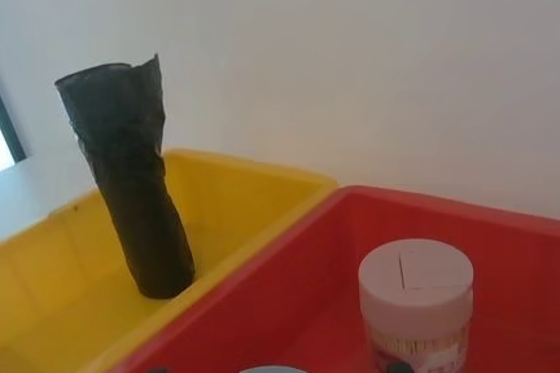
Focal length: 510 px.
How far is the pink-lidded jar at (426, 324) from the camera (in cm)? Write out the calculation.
True size ~ 4.6 cm
Edge pixels: (364, 322), (470, 326)
Size in the image = sqrt((470 - 364)**2 + (326 - 322)**2) = 106 px
Distance = focal length * true size / size in the image = 510 * 4.6 / 106 = 22.1 cm
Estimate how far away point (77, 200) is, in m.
0.387
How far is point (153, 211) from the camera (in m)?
0.339
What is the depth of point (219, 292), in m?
0.263
